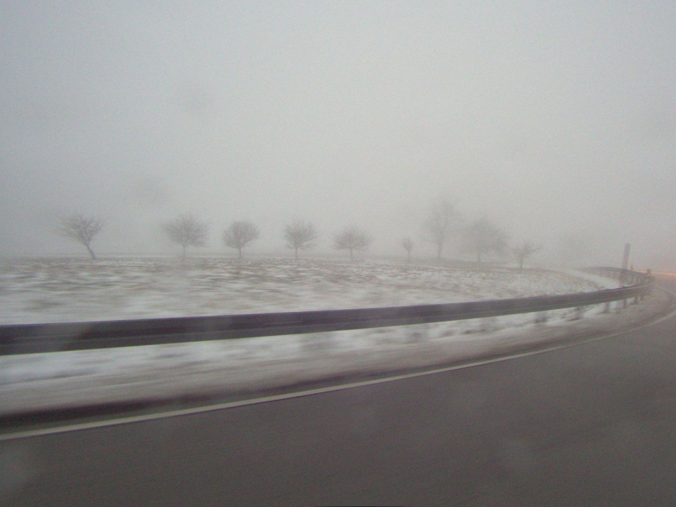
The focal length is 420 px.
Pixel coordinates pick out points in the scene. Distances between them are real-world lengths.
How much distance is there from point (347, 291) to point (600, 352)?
33.4 feet

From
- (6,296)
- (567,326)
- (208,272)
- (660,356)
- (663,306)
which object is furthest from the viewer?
(208,272)

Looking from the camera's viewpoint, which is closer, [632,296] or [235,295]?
[235,295]

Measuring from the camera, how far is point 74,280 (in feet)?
55.0

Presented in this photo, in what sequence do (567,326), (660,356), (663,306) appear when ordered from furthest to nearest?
(663,306) → (567,326) → (660,356)

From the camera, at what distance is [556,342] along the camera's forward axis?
307 inches

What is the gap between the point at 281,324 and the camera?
573cm

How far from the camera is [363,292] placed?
1614 centimetres

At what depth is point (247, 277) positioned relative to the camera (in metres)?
20.2

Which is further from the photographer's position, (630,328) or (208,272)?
(208,272)

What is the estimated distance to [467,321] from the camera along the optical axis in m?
11.9

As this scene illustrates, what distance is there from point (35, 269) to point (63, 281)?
5.12 metres

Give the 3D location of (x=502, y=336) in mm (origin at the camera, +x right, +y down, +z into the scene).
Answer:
(3140, 1515, 7747)

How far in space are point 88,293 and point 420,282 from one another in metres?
13.7

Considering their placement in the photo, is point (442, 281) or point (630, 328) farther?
point (442, 281)

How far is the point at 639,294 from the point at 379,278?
12559 millimetres

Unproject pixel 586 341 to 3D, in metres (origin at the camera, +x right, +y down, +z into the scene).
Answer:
(4.88, 1.66, 7.87)

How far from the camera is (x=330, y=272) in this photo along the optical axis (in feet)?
82.8

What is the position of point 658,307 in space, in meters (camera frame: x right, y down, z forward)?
(10.37, 1.69, 12.77)

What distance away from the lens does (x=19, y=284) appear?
575 inches

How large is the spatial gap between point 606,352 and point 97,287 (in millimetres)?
14818

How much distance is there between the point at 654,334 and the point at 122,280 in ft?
58.3

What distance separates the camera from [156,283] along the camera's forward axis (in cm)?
1618
